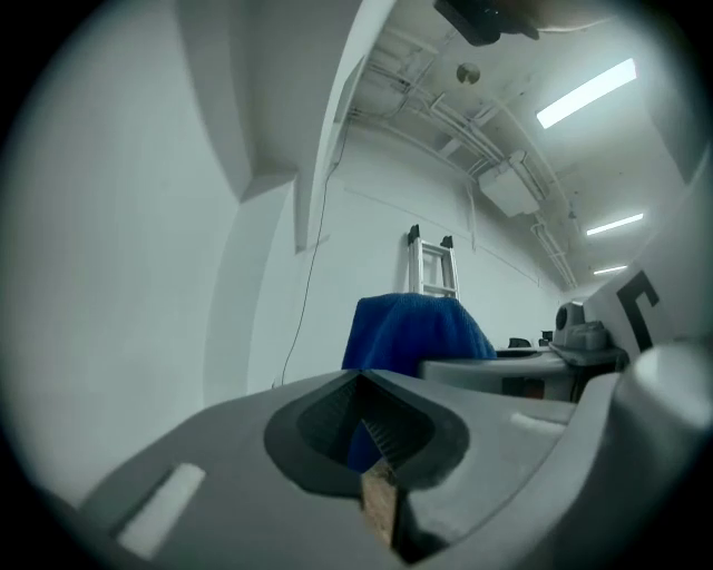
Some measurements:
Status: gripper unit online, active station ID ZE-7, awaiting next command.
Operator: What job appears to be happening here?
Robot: Unclear, no obvious task underway
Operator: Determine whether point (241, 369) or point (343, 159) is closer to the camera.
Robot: Pretty sure it's point (241, 369).
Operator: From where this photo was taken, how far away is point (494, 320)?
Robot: Close to 1.76 m.
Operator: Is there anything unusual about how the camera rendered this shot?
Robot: It has a strong fisheye look with dark, rounded corners and a soft, slightly hazy image.
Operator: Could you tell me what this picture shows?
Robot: A wide-angle view over a grey gripper shows a white-walled room with a blue cloth-like covering, the top of a ladder, and pipes and strip lights along the ceiling.
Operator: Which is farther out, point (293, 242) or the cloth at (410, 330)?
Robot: Point (293, 242), I'd say.
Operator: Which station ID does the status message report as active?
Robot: The active station ID is ZE-7.
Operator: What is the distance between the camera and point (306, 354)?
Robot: I'd say 1.07 m.
